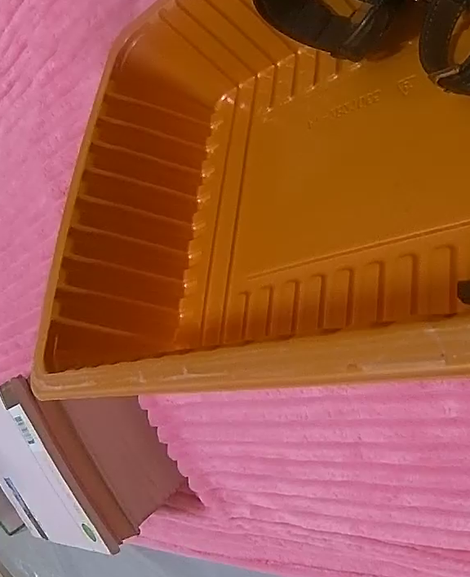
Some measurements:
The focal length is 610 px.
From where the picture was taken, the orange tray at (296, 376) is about 14.9 cm away.
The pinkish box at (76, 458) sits 47.5 cm from the camera.
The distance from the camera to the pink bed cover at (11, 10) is 45.6 cm.
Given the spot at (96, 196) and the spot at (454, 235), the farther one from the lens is the spot at (96, 196).
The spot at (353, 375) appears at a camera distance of 13.6 cm.
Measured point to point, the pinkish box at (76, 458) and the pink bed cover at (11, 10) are 38.0 cm apart.
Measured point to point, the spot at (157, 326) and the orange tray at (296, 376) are 15.5 cm apart.
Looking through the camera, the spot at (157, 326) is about 29.5 cm away.
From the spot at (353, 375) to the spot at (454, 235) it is 8.1 cm.
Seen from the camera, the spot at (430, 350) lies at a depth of 12.0 cm.
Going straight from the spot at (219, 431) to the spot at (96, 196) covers 22.8 cm.
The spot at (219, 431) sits 45.5 cm from the camera.
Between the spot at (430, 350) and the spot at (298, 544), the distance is 38.0 cm.
